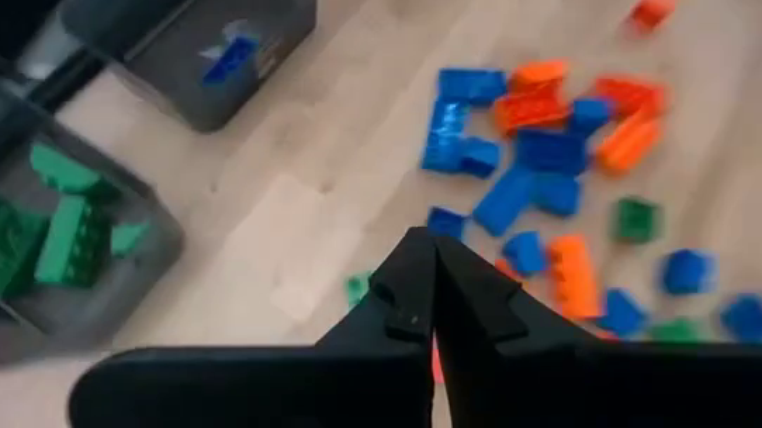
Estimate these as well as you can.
Question: Is this statement false or true: the green studded plastic brick @ (637, 230) is not to the left of the blue block @ (499, 209)?
Answer: true

Question: Sorting detections by x ascending, would the blue block @ (499, 209) come before or after an object sitting exactly at the image centre?
Answer: after

Question: In the picture, is moving to the green studded plastic brick @ (637, 230) from the centre a move towards or away from the right edge?
Answer: towards

